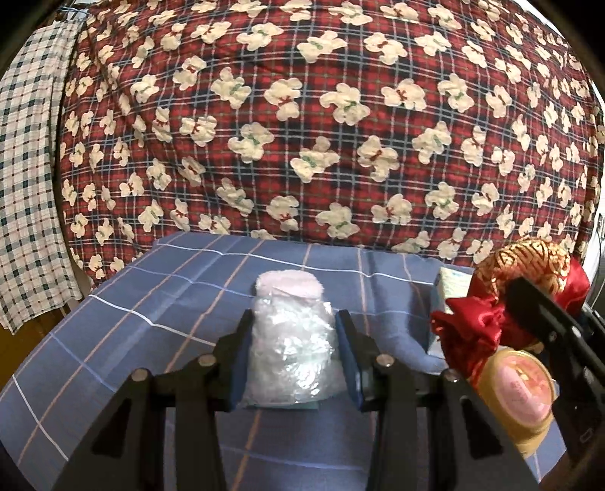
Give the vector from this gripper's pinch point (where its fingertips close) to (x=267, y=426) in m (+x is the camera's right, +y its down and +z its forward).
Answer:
(-0.021, 0.090, 0.007)

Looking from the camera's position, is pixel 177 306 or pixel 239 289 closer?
pixel 177 306

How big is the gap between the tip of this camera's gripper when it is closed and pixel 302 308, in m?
0.020

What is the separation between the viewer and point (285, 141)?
0.340 m

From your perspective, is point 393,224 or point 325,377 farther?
point 393,224

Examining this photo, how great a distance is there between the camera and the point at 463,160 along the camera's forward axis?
12.03 inches

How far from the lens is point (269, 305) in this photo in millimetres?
110

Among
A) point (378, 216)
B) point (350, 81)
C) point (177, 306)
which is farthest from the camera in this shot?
point (378, 216)

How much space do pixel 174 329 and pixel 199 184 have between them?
30.0cm

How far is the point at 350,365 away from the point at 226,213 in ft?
1.357

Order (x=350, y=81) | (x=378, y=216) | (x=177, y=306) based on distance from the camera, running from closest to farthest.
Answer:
(x=177, y=306)
(x=350, y=81)
(x=378, y=216)

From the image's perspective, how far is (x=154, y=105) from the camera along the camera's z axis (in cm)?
31.2

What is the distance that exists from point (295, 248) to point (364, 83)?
1.013 ft

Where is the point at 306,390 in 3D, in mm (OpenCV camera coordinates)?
(5, 57, 88)

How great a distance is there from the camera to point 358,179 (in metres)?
0.356

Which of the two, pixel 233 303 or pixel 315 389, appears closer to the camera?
pixel 315 389

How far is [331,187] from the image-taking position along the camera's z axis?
36.7 cm

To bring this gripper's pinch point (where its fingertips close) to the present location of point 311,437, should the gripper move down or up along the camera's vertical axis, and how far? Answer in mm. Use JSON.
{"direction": "down", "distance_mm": 96}

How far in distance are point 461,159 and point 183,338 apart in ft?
1.623

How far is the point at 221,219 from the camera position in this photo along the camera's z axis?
45.4 centimetres

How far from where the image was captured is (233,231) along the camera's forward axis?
0.468m

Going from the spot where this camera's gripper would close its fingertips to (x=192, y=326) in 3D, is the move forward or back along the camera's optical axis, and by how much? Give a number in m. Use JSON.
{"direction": "forward", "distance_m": 0.093}

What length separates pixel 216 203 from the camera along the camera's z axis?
1.417ft

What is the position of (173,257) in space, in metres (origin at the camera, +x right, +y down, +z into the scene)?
(-0.208, -0.002, 0.354)

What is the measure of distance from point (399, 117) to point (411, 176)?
0.335 ft

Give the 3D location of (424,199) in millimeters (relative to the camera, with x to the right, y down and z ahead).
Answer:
(227, -104, 356)

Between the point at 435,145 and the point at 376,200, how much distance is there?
149mm
